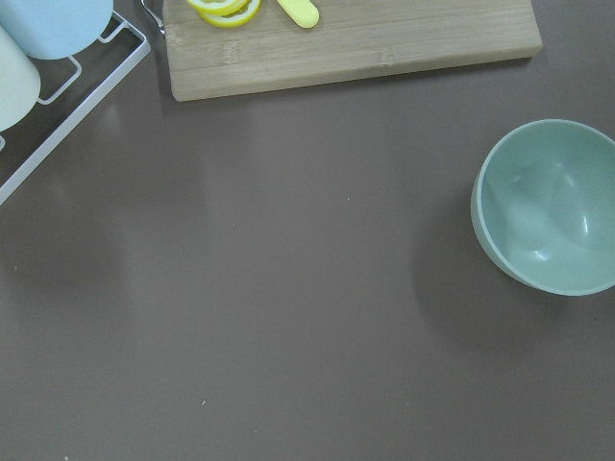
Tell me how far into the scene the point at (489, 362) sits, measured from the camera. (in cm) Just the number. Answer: 36.3
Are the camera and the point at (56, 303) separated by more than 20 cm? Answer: yes
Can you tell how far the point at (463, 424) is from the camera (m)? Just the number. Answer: 0.354
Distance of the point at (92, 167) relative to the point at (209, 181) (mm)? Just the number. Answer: 97
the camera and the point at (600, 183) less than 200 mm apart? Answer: no
